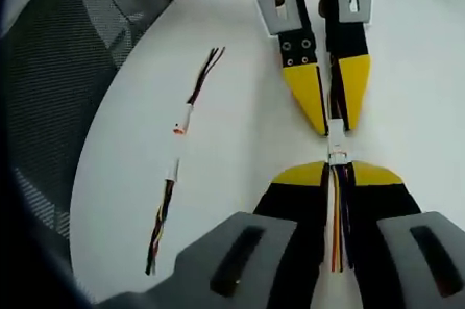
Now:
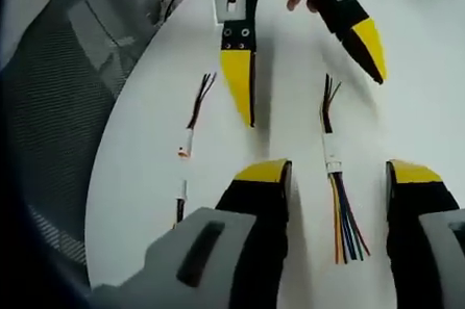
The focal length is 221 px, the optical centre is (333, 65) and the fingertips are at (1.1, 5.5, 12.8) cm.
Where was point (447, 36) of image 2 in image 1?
out of view
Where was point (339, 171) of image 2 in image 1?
[343, 163]
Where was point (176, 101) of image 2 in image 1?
[179, 74]
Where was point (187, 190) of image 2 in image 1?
[179, 171]
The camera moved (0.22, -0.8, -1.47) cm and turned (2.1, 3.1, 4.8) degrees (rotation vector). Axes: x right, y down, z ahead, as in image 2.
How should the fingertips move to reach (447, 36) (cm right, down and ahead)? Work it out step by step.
In image 1: out of view, so can't triangulate
Depth by eye ≈ 29.2 cm
Right of the camera ≈ 16.8 cm
Down from the camera ≈ -4.3 cm
From the fingertips = (right, down, depth) − fingertips = (16.8, -4.3, 29.2) − (1.1, 5.5, 12.8) = (15.7, -9.8, 16.4) cm
Between the fingers? no
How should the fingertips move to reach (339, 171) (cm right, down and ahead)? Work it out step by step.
In image 1: (343, 163)
Lens distortion: small
With the camera's turn undone = (343, 163) rotated by (-2.1, -3.1, -4.8) degrees = (340, 172)
Disparity in x = 340 − 339 = 1 px, too small to triangulate
Depth by eye ≈ 14.0 cm
Right of the camera ≈ 0.4 cm
Down from the camera ≈ 7.3 cm
From the fingertips = (right, down, depth) − fingertips = (0.4, 7.3, 14.0) − (1.1, 5.5, 12.8) = (-0.7, 1.8, 1.2) cm
Between the fingers? maybe
